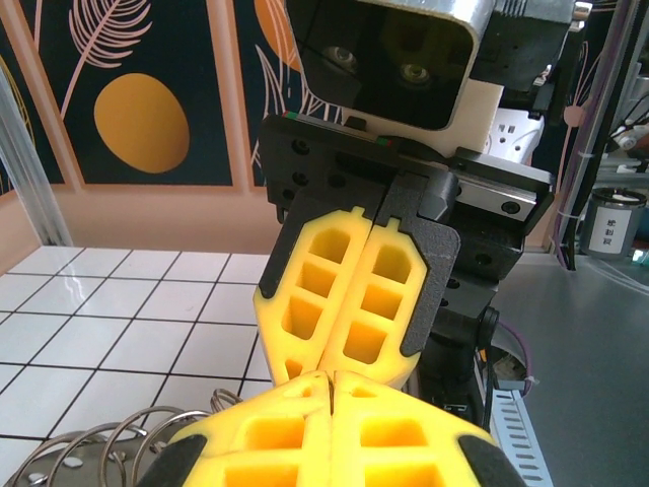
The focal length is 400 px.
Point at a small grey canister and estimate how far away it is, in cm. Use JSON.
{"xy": [616, 208], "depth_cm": 67.2}
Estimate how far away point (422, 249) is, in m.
0.116
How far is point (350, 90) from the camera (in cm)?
10.9
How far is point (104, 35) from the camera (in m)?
0.655
